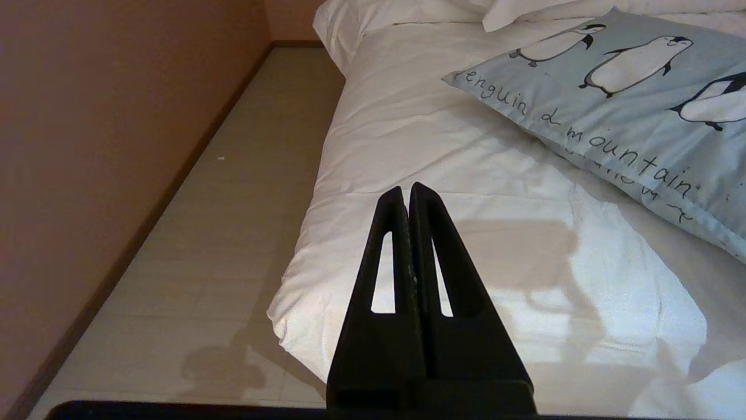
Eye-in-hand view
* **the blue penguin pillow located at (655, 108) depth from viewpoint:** 0.43 metres
